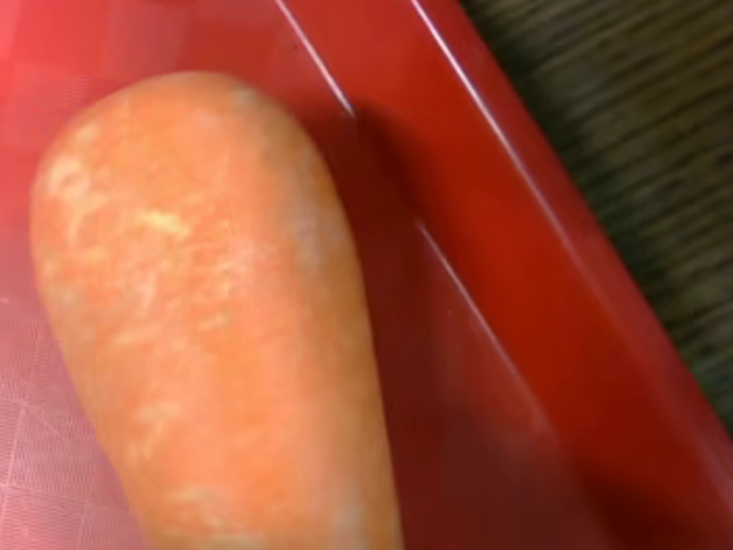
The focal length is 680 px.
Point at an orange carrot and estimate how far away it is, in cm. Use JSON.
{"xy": [196, 258], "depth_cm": 7.2}
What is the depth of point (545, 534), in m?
0.10
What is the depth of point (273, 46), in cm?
9.9
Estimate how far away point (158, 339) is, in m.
0.07
